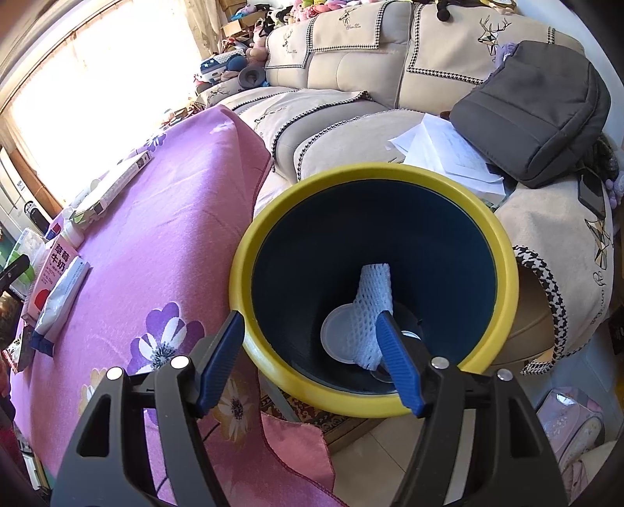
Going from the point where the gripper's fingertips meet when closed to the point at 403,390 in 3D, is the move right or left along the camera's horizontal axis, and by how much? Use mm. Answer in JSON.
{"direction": "right", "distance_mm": 33}

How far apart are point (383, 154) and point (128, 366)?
647 mm

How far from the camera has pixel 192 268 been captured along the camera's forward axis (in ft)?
0.492

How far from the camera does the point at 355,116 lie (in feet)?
2.677

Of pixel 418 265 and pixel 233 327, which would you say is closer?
pixel 233 327

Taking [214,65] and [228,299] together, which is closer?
[228,299]

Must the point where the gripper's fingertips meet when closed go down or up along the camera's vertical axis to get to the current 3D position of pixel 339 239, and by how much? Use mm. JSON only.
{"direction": "up", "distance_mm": 55}

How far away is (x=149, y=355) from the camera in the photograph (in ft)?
0.360

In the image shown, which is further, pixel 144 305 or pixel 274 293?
pixel 274 293

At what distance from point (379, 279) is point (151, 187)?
32.1 centimetres

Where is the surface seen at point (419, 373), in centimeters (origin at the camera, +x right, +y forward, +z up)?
(3.7, 6.8, -4.0)

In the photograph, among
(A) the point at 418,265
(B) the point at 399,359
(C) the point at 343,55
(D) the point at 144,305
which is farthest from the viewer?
(C) the point at 343,55

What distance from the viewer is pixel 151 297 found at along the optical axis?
13.6 cm

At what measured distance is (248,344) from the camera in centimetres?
14.7

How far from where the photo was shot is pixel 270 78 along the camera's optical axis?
5.203 feet

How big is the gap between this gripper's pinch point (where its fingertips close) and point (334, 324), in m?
0.211

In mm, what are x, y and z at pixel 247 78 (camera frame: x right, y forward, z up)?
(-529, 1573, 1494)

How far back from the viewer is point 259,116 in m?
0.998

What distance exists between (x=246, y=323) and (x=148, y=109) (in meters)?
2.980

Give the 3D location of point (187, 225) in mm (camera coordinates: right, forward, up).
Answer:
(-98, 173, 23)

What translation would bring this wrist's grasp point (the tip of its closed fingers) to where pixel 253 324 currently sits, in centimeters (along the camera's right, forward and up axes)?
(-4.1, 3.2, -1.3)

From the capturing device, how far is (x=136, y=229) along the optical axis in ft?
0.642

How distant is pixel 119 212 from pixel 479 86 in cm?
79.1

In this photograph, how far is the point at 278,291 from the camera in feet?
0.795

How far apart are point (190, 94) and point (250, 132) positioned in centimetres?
271.0

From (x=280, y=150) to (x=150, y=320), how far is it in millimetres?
842

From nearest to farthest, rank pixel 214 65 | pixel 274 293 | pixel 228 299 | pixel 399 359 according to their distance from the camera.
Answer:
pixel 399 359, pixel 228 299, pixel 274 293, pixel 214 65
